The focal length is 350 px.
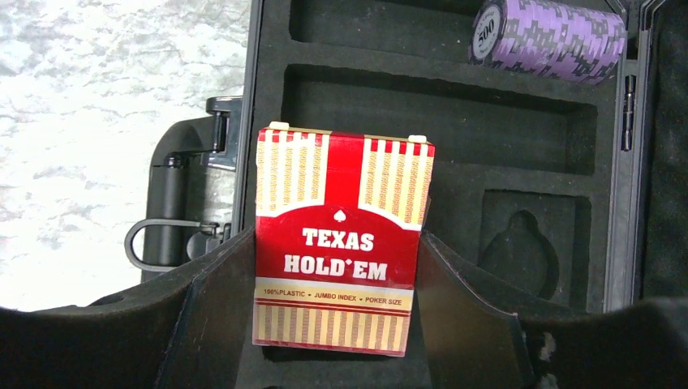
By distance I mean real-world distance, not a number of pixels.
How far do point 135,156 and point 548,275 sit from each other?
0.258m

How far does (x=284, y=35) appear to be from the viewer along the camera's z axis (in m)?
0.170

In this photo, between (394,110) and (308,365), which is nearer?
(308,365)

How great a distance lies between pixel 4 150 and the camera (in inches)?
7.84

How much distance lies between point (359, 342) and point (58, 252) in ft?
0.609

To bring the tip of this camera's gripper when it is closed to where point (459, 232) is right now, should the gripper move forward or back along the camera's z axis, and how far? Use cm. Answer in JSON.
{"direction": "forward", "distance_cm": 3.3}

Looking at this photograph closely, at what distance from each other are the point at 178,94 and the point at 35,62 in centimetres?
8.0

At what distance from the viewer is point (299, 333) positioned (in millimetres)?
142

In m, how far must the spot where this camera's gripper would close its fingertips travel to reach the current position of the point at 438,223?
0.060

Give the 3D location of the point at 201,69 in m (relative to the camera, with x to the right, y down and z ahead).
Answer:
(-0.091, -0.076, 0.215)

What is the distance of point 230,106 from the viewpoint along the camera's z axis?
16.9cm

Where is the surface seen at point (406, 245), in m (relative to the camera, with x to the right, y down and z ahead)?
(0.021, 0.020, 0.135)

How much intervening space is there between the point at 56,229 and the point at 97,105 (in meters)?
0.076

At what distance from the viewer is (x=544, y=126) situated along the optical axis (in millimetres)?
214

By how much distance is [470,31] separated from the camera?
8.21 inches

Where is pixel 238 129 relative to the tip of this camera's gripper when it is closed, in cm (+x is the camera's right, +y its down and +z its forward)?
(-4.8, -4.9, 2.0)

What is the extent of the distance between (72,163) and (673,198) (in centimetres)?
34.4

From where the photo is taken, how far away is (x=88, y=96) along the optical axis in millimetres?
206

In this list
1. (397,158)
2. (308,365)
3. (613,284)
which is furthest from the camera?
(613,284)

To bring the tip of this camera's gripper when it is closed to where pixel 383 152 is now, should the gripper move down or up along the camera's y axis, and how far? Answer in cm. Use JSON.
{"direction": "up", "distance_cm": 3.3}

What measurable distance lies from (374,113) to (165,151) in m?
0.116

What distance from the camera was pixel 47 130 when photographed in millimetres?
202

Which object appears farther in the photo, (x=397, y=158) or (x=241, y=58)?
(x=241, y=58)

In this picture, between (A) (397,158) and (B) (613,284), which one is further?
(B) (613,284)

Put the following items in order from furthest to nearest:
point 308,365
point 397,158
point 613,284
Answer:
point 613,284, point 308,365, point 397,158

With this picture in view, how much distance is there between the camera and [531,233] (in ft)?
0.689

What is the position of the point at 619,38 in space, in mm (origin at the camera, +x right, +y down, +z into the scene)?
(138, -79, 179)
